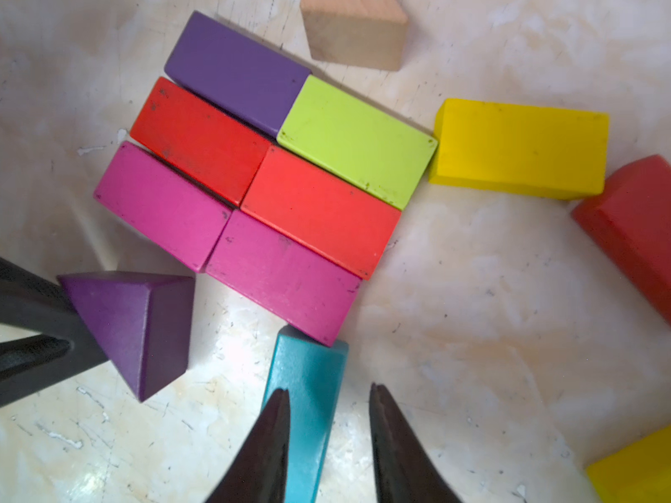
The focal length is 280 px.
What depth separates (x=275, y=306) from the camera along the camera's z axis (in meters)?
0.116

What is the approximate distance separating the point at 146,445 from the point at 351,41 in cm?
19.4

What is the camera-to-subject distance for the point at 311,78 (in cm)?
11.6

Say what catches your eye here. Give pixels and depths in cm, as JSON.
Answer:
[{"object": "magenta block", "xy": [162, 204], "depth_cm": 12.0}, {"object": "teal block", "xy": [309, 370], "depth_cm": 11.5}, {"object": "purple triangle", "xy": [140, 327], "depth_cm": 10.4}]

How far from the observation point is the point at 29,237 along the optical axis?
0.462 ft

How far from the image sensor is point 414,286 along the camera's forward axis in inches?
5.00

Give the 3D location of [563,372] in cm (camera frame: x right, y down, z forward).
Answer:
(9.5, 4.7, 12.3)

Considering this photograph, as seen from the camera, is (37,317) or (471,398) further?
(471,398)

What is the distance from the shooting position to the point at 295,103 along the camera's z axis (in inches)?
4.60

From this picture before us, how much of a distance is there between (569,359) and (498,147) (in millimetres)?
88

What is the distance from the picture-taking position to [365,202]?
11.4 cm

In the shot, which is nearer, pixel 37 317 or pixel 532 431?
pixel 37 317

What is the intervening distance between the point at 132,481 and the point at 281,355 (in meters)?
0.099

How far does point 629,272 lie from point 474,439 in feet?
0.294

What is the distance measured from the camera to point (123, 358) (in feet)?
0.343

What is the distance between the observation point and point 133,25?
139mm

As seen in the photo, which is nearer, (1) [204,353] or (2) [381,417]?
(2) [381,417]

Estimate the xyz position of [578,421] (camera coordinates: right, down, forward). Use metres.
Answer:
(0.100, 0.065, 0.122)
